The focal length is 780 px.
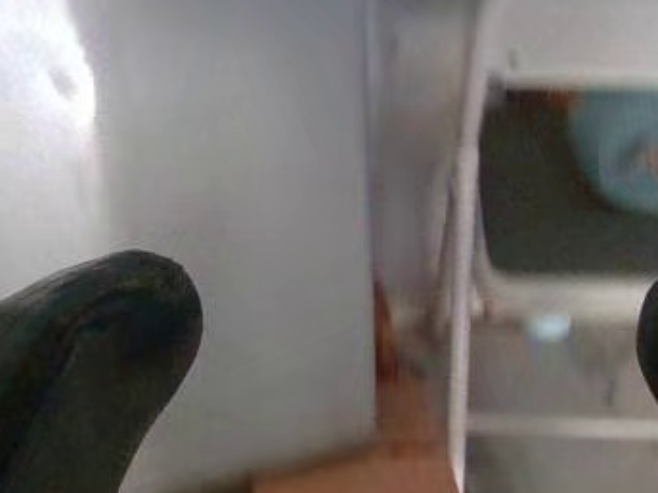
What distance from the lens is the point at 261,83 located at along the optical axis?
1.847 feet

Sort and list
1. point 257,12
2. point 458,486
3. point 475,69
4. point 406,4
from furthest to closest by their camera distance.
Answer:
1. point 406,4
2. point 458,486
3. point 475,69
4. point 257,12

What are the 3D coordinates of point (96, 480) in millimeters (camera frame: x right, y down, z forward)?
(-23, 24, 79)

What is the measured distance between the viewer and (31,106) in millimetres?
526

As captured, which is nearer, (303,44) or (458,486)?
(303,44)

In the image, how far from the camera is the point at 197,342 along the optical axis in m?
0.109

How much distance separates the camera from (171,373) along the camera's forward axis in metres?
0.100

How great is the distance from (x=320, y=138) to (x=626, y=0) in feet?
0.830

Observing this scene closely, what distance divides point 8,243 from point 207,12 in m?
0.220

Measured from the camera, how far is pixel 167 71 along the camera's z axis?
54.0cm

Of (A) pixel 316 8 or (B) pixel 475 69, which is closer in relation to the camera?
(A) pixel 316 8

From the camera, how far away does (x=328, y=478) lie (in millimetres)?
790

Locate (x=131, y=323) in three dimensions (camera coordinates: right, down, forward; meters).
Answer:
(-0.022, 0.009, 0.087)

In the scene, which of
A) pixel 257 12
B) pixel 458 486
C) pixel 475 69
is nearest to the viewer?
pixel 257 12

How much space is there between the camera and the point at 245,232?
623 mm

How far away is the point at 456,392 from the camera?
82.6 cm

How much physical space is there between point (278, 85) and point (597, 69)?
274mm

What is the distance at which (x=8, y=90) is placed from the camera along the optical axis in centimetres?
51.7

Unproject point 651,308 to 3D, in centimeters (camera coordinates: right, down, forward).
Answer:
(4.2, 0.8, 10.0)

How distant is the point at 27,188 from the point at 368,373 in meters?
0.361

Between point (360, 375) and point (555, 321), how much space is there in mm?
203

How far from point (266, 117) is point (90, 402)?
0.513 m

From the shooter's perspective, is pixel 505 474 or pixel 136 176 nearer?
pixel 136 176
